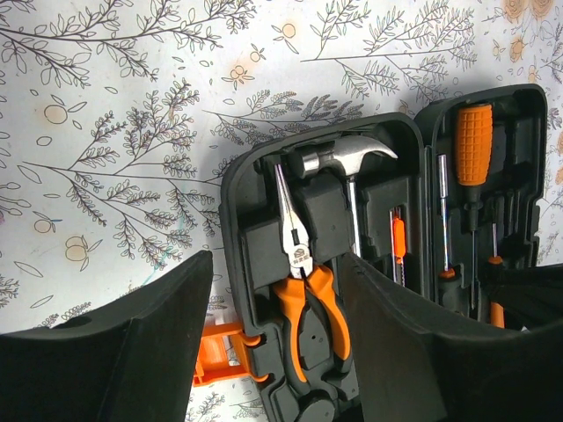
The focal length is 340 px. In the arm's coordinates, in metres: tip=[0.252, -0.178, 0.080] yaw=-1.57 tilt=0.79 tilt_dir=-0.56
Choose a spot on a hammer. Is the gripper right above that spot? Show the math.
Hammer: at (343, 154)
Going straight down, the gripper lands at: (241, 235)
Gap right in the picture ≈ 0.070 m
Gap up in the picture ≈ 0.041 m
Picture right, in the arm's axes = (cos(yaw), sin(yaw)) = (cos(-1.57), sin(-1.57)) = (0.001, -1.000)
Picture up, in the arm's axes = (-sin(yaw), cos(yaw)) = (1.000, 0.001)
Move = gap right × picture right + gap up × picture up = 0.070 × (0.001, -1.000) + 0.041 × (1.000, 0.001) = (0.041, -0.070) m
New position = tip + move = (0.252, -0.178) + (0.041, -0.070) = (0.293, -0.248) m
Length of the move = √(0.041² + (-0.070)²) = 0.081 m
Lined up (within 0.02 m)? 0.081 ≥ 0.02, so no
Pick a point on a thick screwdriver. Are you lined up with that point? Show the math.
Thick screwdriver: at (473, 134)
Going straight down, the gripper lands at: (241, 235)
Gap right in the picture ≈ 0.188 m
Gap up in the picture ≈ 0.055 m
Picture right, in the arm's axes = (cos(yaw), sin(yaw)) = (cos(-1.57), sin(-1.57)) = (0.001, -1.000)
Picture up, in the arm's axes = (-sin(yaw), cos(yaw)) = (1.000, 0.001)
Move = gap right × picture right + gap up × picture up = 0.188 × (0.001, -1.000) + 0.055 × (1.000, 0.001) = (0.055, -0.188) m
New position = tip + move = (0.252, -0.178) + (0.055, -0.188) = (0.307, -0.366) m
Length of the move = √(0.055² + (-0.188)²) = 0.196 m
Lined up (within 0.02 m)? 0.196 ≥ 0.02, so no
